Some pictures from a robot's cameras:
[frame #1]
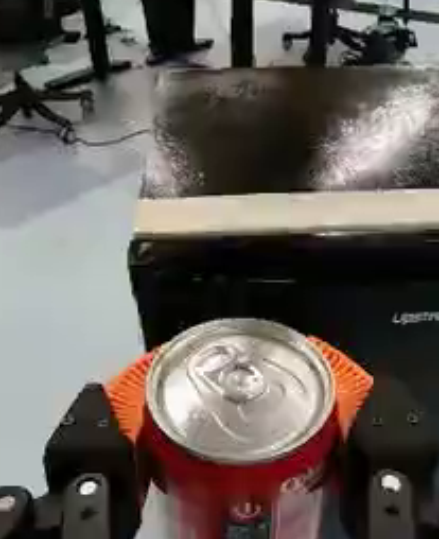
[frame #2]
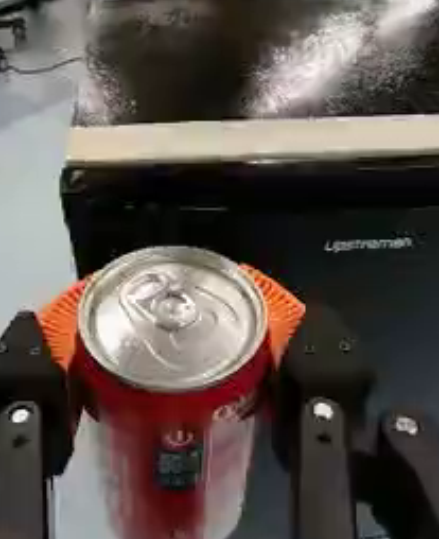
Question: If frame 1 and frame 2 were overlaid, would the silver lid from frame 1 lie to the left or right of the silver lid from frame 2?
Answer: Right.

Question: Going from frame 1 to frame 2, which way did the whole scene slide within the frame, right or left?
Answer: Left.

